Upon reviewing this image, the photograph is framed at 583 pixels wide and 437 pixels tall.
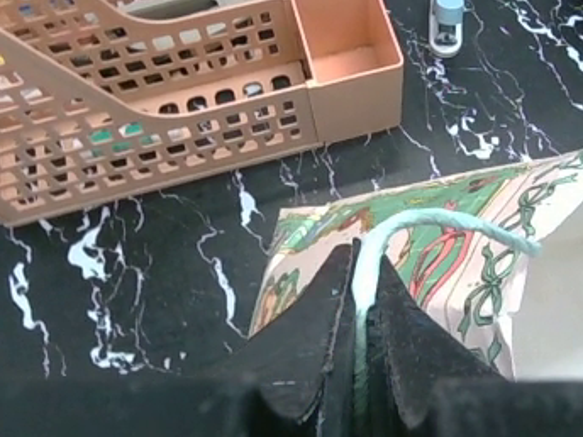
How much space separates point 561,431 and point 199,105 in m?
0.541

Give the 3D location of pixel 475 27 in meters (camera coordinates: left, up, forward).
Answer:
(-0.158, 0.164, 0.551)

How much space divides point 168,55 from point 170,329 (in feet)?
0.675

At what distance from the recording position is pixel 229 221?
518 millimetres

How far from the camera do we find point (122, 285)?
20.13 inches

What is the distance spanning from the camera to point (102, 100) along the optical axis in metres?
0.416

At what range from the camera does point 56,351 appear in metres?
0.500

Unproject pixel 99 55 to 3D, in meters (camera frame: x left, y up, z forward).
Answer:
(0.141, 0.121, 0.502)

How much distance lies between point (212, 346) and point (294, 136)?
0.165 metres

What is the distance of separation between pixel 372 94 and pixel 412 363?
40.8 centimetres

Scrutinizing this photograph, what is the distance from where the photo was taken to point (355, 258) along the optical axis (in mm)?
134

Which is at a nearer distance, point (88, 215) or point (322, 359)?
point (322, 359)

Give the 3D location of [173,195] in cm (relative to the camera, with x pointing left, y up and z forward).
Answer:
(9.0, 1.8, 53.2)

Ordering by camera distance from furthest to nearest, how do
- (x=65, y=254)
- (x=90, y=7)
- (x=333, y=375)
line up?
(x=65, y=254)
(x=90, y=7)
(x=333, y=375)

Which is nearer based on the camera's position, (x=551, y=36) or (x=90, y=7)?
(x=90, y=7)

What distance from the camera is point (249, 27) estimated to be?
506 millimetres

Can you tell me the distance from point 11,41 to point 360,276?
0.968ft

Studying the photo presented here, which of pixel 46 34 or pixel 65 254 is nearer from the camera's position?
pixel 46 34

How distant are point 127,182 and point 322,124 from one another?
0.153 meters

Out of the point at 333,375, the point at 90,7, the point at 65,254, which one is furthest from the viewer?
the point at 65,254

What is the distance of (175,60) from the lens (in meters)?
0.524

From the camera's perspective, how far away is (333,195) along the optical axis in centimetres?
51.4

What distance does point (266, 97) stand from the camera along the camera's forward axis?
454 mm
